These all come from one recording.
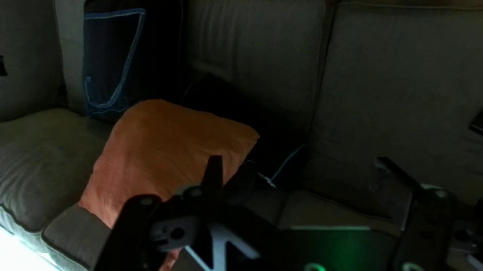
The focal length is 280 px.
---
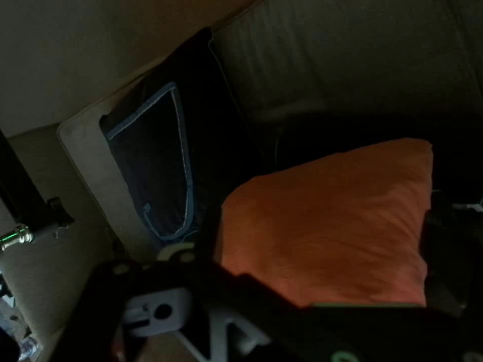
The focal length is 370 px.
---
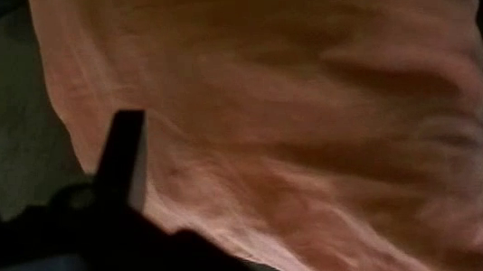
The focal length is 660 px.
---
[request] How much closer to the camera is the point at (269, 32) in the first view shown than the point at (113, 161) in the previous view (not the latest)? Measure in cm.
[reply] 31.8 centimetres
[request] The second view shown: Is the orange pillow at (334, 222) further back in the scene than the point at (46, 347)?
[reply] No
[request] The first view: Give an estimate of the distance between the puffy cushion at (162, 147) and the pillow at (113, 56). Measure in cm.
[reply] Approximately 44.0 centimetres
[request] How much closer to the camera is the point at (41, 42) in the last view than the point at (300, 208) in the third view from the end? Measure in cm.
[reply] 29.8 centimetres
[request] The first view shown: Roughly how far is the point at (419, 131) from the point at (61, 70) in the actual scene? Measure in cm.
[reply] Approximately 141.3 centimetres
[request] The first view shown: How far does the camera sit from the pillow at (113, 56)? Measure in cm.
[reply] Approximately 86.5 centimetres
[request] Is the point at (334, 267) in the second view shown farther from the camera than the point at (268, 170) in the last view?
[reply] Yes
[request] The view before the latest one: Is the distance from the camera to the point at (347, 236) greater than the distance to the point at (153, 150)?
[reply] No
